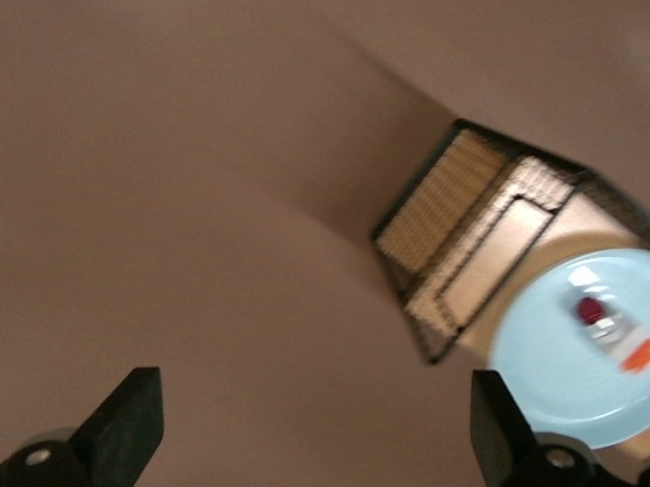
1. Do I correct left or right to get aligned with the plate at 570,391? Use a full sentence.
To line up with the plate at 570,391, the gripper must shift right.
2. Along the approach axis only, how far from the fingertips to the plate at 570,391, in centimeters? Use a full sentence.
The approach-axis offset between the TCP and the plate at 570,391 is 28.0 centimeters.
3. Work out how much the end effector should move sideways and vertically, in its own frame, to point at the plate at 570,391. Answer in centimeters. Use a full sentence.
Move the gripper 20.1 centimeters to the right and 12.8 centimeters down.
